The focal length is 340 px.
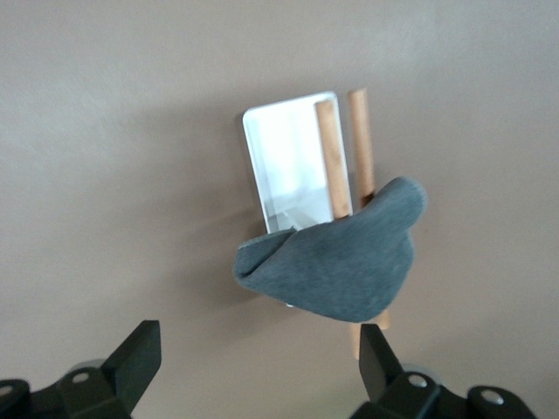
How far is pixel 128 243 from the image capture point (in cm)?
34.9

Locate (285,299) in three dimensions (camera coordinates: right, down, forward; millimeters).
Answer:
(3, 76, 299)

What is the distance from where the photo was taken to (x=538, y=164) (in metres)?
0.497

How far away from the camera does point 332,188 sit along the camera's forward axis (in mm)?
262

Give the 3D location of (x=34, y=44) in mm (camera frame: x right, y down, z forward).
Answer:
(-208, -142, 283)

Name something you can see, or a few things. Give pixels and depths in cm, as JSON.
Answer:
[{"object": "towel", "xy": [336, 262], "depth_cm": 27.0}, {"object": "rods", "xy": [334, 159], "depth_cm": 25.3}]

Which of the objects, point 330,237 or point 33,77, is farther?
point 33,77

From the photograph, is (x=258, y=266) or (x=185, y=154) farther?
(x=185, y=154)

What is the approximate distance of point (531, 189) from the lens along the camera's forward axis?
50.6 centimetres

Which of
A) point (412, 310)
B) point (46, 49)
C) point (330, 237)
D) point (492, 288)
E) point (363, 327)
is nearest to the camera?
point (363, 327)

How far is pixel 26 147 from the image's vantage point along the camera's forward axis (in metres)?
0.300

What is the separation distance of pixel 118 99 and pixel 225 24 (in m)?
0.125

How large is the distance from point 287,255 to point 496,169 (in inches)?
14.63

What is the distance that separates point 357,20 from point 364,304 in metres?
0.293

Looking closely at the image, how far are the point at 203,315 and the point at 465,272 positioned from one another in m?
0.389

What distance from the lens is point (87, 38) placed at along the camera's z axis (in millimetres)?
293

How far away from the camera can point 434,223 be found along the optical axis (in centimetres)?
46.7

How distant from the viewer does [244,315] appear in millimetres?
414
